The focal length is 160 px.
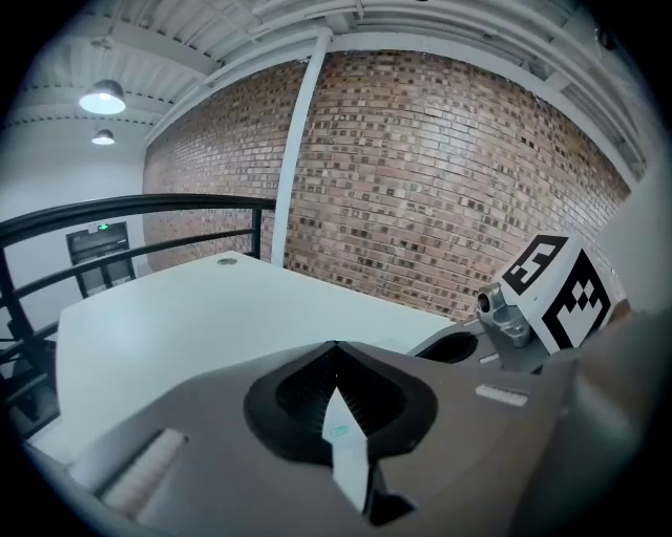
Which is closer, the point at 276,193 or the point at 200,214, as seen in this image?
the point at 276,193

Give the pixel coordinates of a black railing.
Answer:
[135,211]

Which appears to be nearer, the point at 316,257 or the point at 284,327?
the point at 284,327

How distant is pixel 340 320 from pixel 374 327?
0.074 m

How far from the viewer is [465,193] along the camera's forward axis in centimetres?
76.6

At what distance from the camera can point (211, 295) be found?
30.9 centimetres

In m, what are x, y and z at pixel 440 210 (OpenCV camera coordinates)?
(0.635, -0.346, 0.847)

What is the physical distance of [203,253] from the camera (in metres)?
1.710

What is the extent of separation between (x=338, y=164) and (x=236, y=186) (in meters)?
1.011

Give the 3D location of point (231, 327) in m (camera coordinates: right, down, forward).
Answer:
(-0.191, 0.111, 0.246)

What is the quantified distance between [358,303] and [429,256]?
0.779 meters

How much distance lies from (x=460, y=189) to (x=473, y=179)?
11.1 centimetres

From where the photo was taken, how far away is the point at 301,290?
1.374 ft

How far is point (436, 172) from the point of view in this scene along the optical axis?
792 mm

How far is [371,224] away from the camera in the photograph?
1.008 m

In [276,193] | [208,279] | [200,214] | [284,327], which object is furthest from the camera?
[200,214]

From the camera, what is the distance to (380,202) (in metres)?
0.952

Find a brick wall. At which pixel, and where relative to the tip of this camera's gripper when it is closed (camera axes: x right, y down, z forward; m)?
(441, 178), offset (0.627, -0.588, 0.683)

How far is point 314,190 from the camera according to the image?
3.484ft
